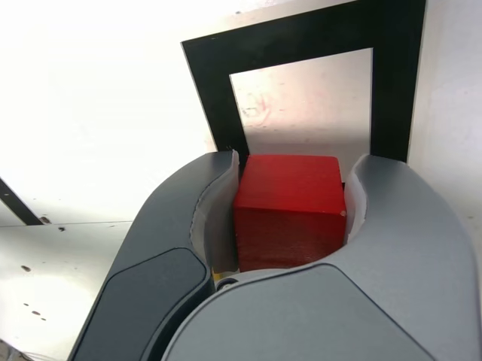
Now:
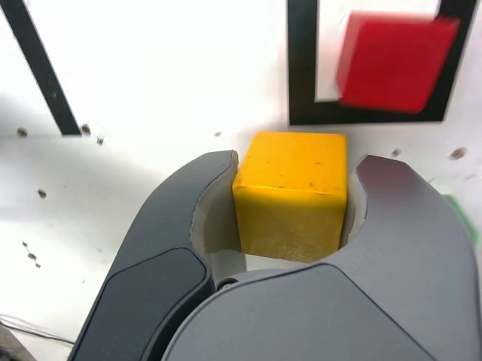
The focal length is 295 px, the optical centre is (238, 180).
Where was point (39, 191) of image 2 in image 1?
[23, 266]
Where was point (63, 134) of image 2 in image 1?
[27, 225]
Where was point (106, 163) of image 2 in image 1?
[74, 244]
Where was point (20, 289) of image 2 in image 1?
[35, 336]
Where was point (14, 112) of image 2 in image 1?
out of view
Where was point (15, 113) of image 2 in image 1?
out of view
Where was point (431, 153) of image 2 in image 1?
hidden
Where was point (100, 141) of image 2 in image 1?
[62, 228]
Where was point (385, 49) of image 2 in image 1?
[298, 179]
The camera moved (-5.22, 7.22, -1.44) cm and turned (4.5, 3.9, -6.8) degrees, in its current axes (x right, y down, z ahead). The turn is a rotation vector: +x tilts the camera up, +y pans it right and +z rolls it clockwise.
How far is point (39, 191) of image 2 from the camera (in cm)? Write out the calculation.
Match in image 1: (23, 266)
Lens distortion: small
With the camera's turn undone = (23, 266) rotated by (-4.5, -3.9, 6.8) degrees = (-26, 268)
Disparity in y = 268 - 191 = 77 px
Pixels from centre = 268 - 180 = 88 px
Depth = (focal length * move down - pixels from centre * move ahead) / disparity = (295 * 7.22 - 88 * (-1.44)) / 77 = (2129.9 - (-126.72)) / 77 = 2256.62 / 77 = 29.3 cm
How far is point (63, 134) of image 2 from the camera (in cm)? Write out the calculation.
Match in image 1: (27, 225)
Lens distortion: small
With the camera's turn undone = (27, 225) rotated by (-4.5, -3.9, 6.8) degrees = (-13, 224)
Disparity in y = 224 - 134 = 90 px
Pixels from centre = 224 - 180 = 44 px
Depth = (focal length * move down - pixels from centre * move ahead) / disparity = (295 * 7.22 - 44 * (-1.44)) / 90 = (2129.9 - (-63.36)) / 90 = 2193.26 / 90 = 24.4 cm
